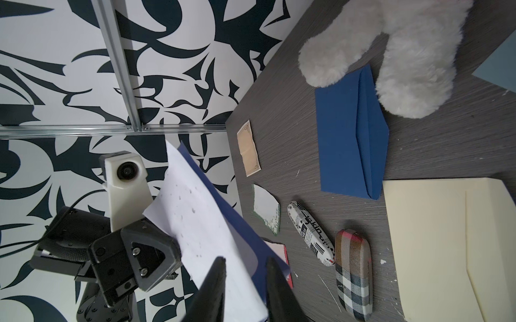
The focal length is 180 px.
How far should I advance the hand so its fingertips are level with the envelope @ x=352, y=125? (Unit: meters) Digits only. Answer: 0.276
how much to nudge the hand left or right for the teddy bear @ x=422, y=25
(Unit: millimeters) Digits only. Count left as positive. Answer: -186
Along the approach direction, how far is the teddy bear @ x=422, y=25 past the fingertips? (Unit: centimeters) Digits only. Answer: 17.5
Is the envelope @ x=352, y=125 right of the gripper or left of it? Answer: right
